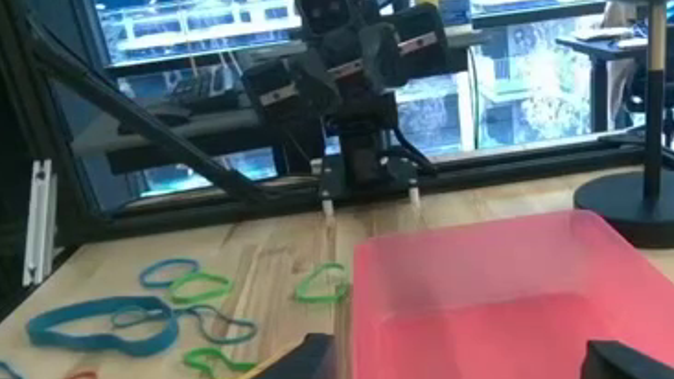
Input: Camera view: the translucent pink bin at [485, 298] left or right of the gripper?
Output: right
Input: What is the depth gap between the gripper fingertips and the translucent pink bin, along the approach direction only?
Output: 33.5cm
